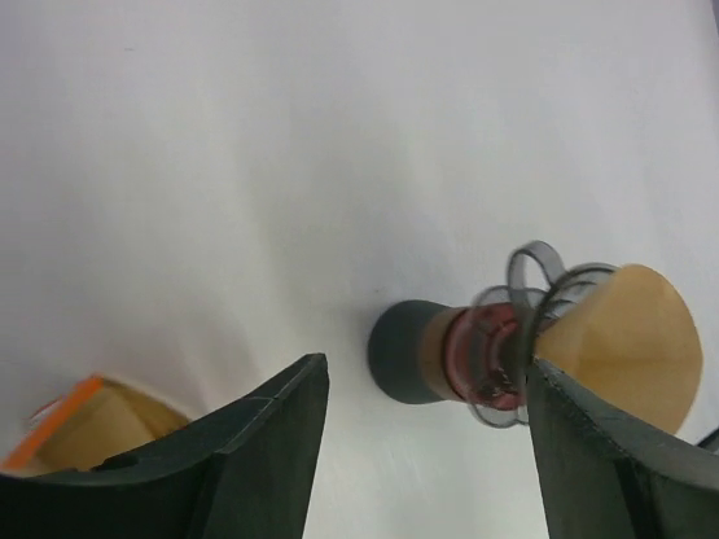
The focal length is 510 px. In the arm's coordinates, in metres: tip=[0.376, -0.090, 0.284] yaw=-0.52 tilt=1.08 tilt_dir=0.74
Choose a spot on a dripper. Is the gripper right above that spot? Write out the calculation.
Dripper: pixel (552, 305)
Spot straight below the gripper: (252, 372)
Gap right in the image ≈ 0.113 m
Gap up in the image ≈ 0.035 m
Image right, in the arm's axes = (cos(yaw), sin(yaw)) = (cos(-0.52), sin(-0.52)) = (0.868, -0.497)
Image up, in the arm's axes = (-sin(yaw), cos(yaw)) = (0.497, 0.868)
Move = gap right * image right + gap up * image up = 0.113 * (0.868, -0.497) + 0.035 * (0.497, 0.868) = (0.115, -0.026) m
Target = tip + move = (0.376, -0.090) + (0.115, -0.026) = (0.491, -0.116) m
Length of the move = sqrt(0.115^2 + (-0.026)^2) = 0.118 m
Lined up (within 0.02 m)? 0.118 >= 0.02, so no
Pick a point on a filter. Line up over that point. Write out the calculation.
Filter: pixel (622, 337)
Spot straight below the gripper: (252, 372)
Gap right in the image ≈ 0.133 m
Gap up in the image ≈ 0.016 m
Image right, in the arm's axes = (cos(yaw), sin(yaw)) = (cos(-0.52), sin(-0.52)) = (0.868, -0.497)
Image up, in the arm's axes = (-sin(yaw), cos(yaw)) = (0.497, 0.868)
Move = gap right * image right + gap up * image up = 0.133 * (0.868, -0.497) + 0.016 * (0.497, 0.868) = (0.123, -0.052) m
Target = tip + move = (0.376, -0.090) + (0.123, -0.052) = (0.499, -0.142) m
Length of the move = sqrt(0.123^2 + (-0.052)^2) = 0.134 m
Lined up before the move (within 0.02 m)? 0.134 >= 0.02, so no
